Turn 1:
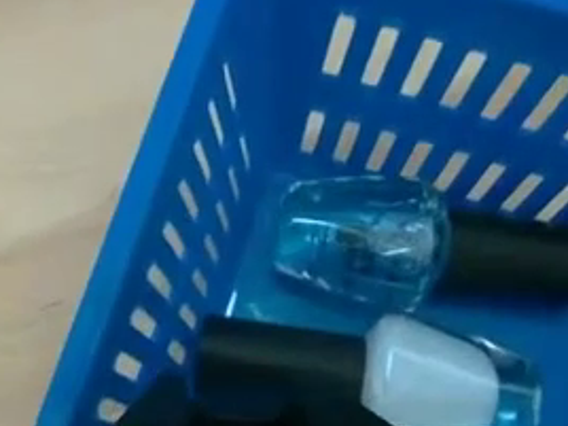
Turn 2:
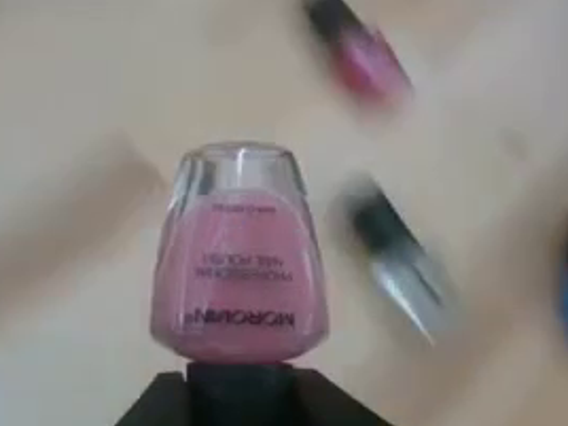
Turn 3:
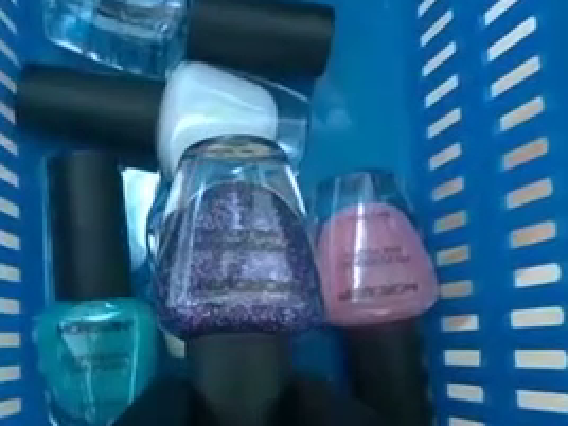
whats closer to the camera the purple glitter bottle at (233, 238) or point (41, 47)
The purple glitter bottle at (233, 238) is nearer.
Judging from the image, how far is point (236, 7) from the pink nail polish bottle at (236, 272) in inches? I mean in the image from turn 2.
Estimated: 9.8 in.
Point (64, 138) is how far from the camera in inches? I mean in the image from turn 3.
Close to 5.9 in.
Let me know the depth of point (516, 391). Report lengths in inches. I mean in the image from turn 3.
Around 5.1 in.
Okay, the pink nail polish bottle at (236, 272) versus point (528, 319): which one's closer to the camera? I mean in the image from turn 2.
Going with the pink nail polish bottle at (236, 272).
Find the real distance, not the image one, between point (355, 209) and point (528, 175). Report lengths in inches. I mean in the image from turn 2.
Around 3.9 in.
